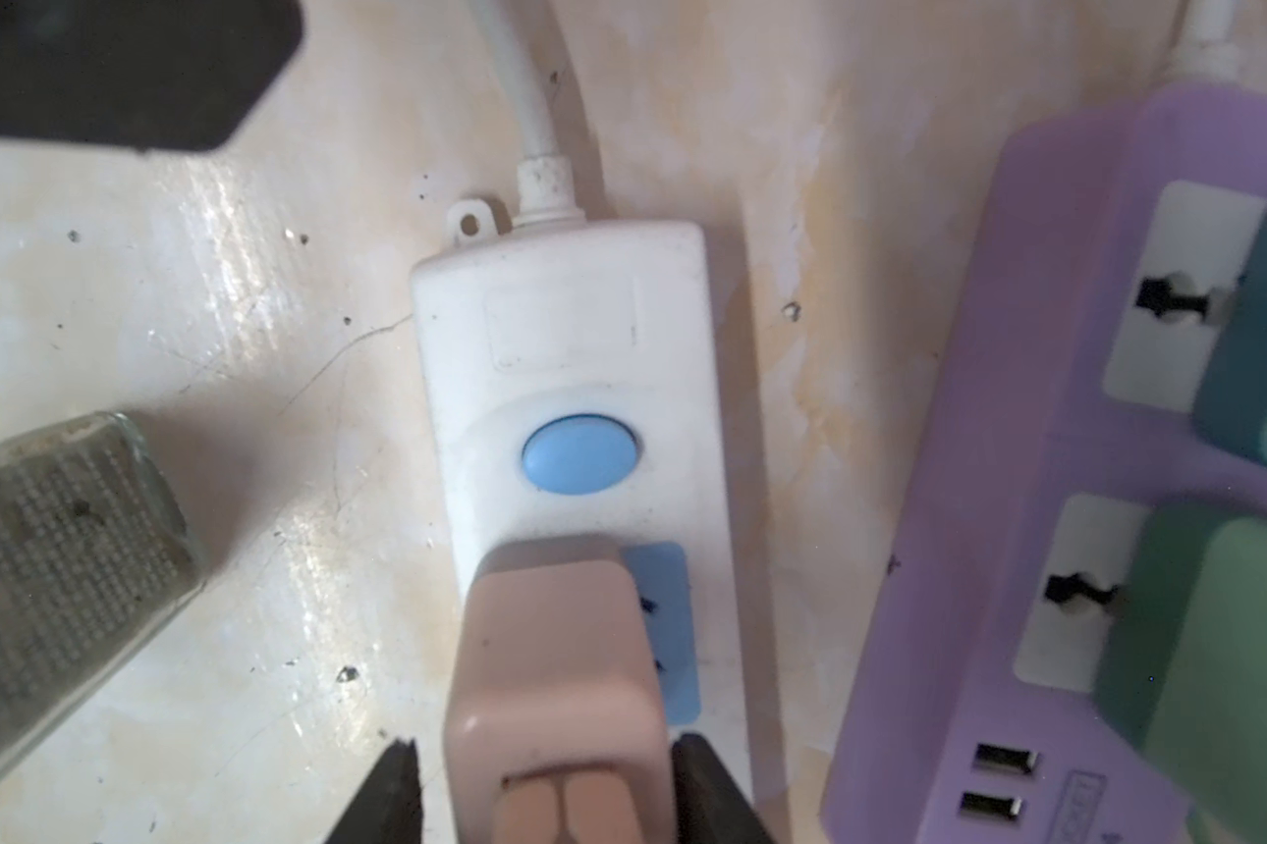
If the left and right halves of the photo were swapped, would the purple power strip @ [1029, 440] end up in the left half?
Yes.

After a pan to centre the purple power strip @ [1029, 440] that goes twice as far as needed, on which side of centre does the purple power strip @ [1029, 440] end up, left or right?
Left.

